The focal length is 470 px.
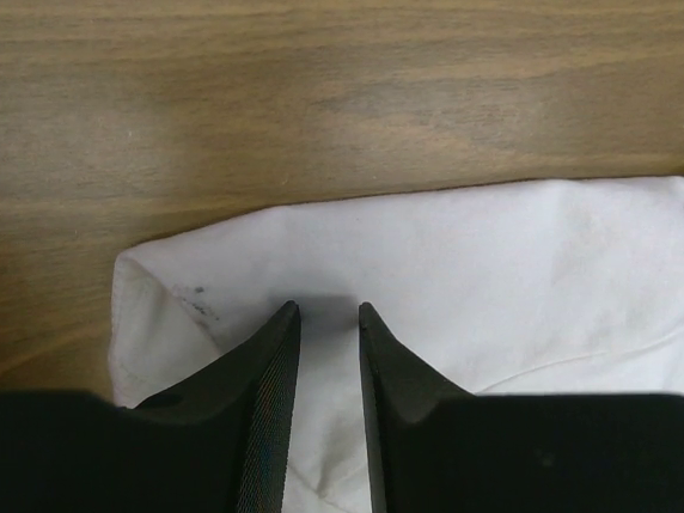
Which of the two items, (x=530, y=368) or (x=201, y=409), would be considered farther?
(x=530, y=368)

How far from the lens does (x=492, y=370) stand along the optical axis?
17.3 centimetres

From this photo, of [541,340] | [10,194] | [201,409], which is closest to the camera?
[201,409]

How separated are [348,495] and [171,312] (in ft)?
0.31

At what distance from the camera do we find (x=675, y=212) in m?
0.17

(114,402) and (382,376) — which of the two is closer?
(382,376)

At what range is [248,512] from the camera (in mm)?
74

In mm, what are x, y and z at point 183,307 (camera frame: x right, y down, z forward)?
(-48, 15, 141)

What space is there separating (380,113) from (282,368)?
0.275 ft

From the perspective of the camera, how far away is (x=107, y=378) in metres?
0.14

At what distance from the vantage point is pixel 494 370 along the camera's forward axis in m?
0.17

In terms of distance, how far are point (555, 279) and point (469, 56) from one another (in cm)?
8.4

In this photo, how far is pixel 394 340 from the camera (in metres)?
0.11

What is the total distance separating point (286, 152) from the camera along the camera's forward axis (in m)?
0.14

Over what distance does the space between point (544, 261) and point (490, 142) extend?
0.05 metres

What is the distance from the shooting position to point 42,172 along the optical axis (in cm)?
12.6

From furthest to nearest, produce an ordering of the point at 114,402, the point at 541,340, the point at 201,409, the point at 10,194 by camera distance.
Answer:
the point at 541,340, the point at 114,402, the point at 10,194, the point at 201,409

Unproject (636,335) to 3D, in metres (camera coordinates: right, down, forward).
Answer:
(0.118, 0.032, 0.185)

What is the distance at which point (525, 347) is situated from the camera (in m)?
0.17

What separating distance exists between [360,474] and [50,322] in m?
0.12

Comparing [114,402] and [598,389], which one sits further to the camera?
[598,389]

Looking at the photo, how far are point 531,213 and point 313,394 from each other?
9.8 centimetres

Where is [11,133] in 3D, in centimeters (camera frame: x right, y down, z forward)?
(-8.7, -3.2, 12.2)
